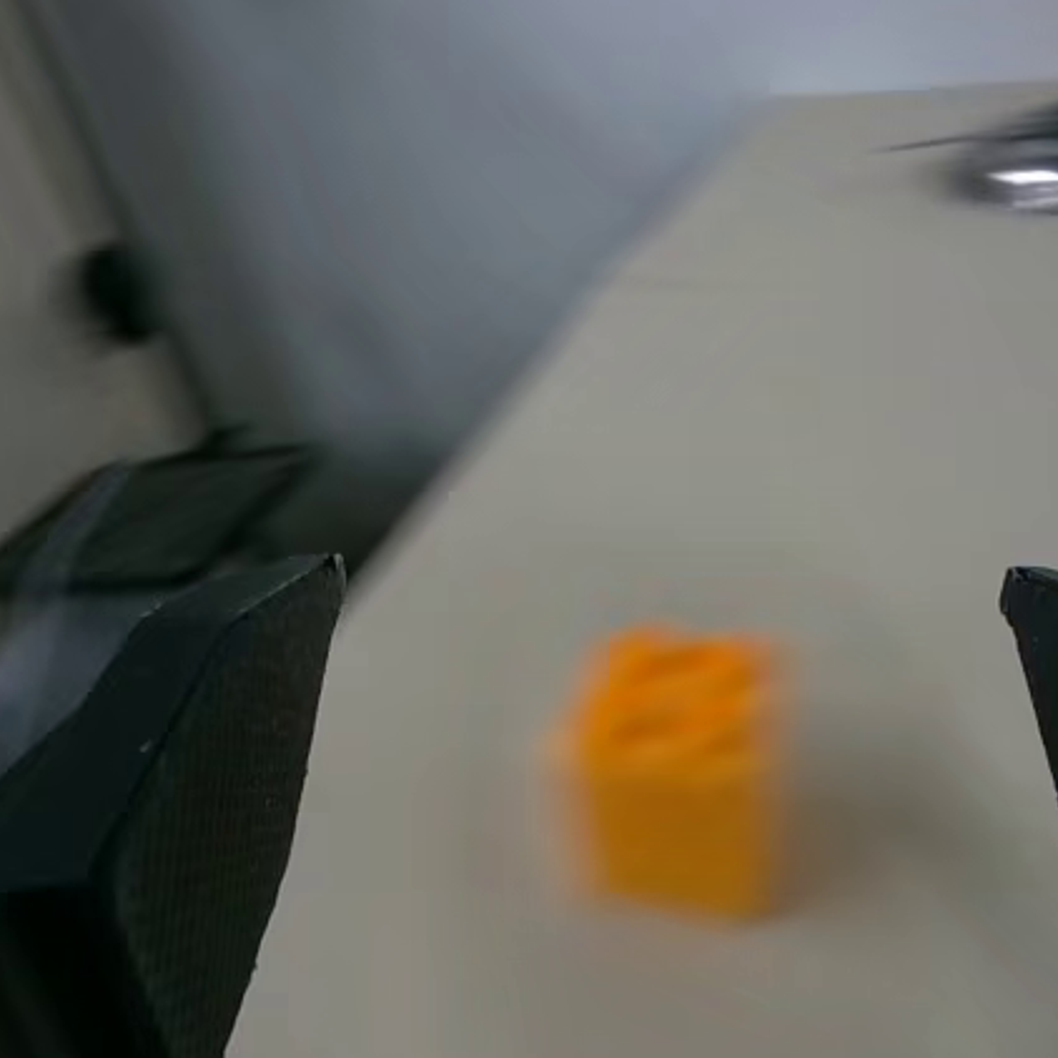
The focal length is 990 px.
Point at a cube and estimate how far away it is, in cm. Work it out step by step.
Location: (673, 770)
Edges: (670, 630), (670, 911)
Span in pixels = 911 - 630 = 281 px
Real span ≈ 4.8 cm
Depth = focal length · real span / span in pixels = 990 · 4.8 / 281 = 16.9 cm
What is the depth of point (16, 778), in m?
0.060
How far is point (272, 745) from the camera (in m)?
0.081
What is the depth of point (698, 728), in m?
0.162
